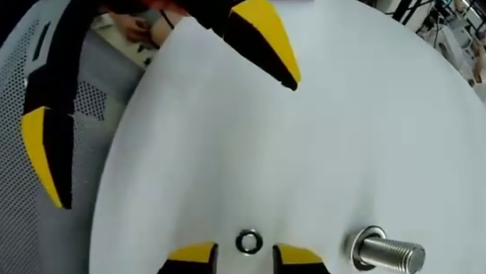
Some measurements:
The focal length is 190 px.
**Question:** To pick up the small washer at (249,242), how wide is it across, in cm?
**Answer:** 1.9cm

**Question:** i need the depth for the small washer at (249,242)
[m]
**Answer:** 0.127m

